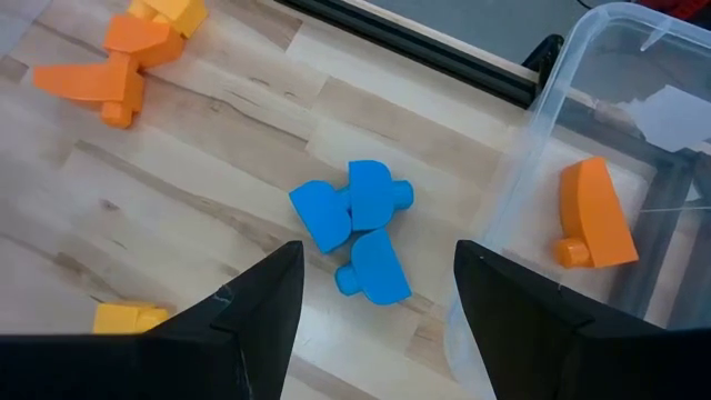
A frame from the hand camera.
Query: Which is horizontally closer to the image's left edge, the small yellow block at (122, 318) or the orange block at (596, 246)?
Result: the small yellow block
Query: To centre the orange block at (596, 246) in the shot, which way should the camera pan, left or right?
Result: right
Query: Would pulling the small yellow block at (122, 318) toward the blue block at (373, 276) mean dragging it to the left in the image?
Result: no
